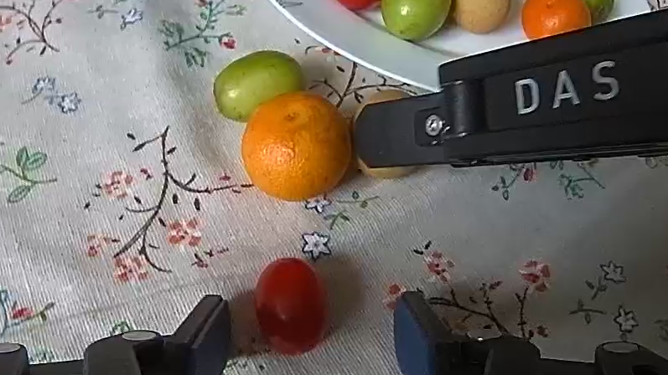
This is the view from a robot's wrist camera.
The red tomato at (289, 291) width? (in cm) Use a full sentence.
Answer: To fit around the red tomato at (289, 291), the fingers should spread 1.9 cm.
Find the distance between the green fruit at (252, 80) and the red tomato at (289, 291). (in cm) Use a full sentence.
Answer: The distance from the green fruit at (252, 80) to the red tomato at (289, 291) is 7.8 cm.
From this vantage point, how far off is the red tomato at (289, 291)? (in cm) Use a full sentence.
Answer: The z-distance from the camera to the red tomato at (289, 291) is 16.4 cm.
